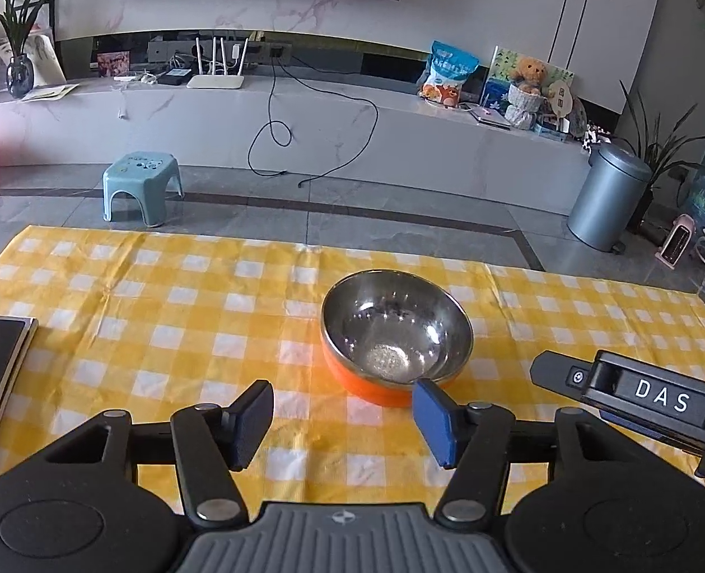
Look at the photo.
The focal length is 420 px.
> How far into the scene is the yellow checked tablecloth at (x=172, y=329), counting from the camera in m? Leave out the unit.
0.37
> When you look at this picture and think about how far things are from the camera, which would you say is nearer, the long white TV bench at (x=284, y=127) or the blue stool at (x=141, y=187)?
blue stool
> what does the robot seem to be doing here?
it seems to be lining up its gripper with the bowl on the table, maybe to pick it up.
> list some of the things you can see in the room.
bowl, checked tablecloth, stool, bin, router, teddy bear, plants
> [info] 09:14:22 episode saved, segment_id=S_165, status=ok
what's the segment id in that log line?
S_165
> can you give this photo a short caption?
a black gripper reaches towards a metal-lined bowl on a checked tablecloth in a living room.
